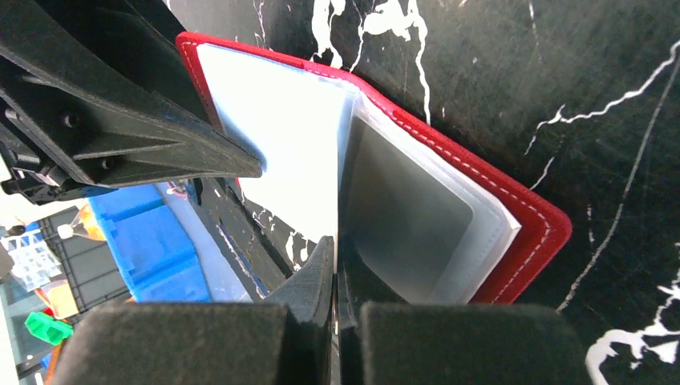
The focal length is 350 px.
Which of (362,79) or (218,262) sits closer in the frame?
(362,79)

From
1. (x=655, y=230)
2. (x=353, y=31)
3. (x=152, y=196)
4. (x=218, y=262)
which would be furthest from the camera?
(x=152, y=196)

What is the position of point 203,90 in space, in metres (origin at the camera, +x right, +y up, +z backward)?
(-0.064, 0.049, -0.161)

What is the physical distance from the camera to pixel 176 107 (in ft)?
0.479

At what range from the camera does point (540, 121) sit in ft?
0.265

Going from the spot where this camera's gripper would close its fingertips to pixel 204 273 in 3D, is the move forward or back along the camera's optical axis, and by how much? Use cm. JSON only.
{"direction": "forward", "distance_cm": 47.2}

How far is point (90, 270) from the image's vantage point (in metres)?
2.241

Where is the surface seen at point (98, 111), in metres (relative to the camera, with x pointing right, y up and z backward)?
(-0.100, 0.035, -0.143)

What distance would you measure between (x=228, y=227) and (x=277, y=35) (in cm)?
25.1

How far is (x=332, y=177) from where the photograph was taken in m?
0.145

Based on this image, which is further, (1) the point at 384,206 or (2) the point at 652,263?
(1) the point at 384,206

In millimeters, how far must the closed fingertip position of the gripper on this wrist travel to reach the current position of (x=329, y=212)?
18

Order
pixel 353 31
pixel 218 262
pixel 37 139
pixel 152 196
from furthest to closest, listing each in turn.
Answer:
1. pixel 152 196
2. pixel 218 262
3. pixel 37 139
4. pixel 353 31

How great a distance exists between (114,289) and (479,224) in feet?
8.647

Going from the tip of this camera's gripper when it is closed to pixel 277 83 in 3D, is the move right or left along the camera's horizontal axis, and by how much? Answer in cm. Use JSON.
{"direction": "left", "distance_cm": 2.2}

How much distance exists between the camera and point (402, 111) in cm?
10.8

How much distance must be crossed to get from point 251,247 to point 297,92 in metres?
0.223

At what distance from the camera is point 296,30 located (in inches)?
5.54

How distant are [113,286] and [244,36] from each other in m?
2.558

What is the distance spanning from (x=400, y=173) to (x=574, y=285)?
5.8 centimetres

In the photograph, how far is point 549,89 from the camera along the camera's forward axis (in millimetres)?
77

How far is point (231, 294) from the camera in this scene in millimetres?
492

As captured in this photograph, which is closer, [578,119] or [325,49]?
[578,119]

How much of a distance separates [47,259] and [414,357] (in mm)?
2952

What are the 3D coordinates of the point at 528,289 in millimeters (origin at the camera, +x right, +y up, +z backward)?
(55, -27, -101)

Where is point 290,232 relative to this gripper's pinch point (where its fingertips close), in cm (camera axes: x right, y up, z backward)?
(-3.1, -0.5, -7.9)

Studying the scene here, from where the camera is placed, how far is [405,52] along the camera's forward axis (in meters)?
0.103
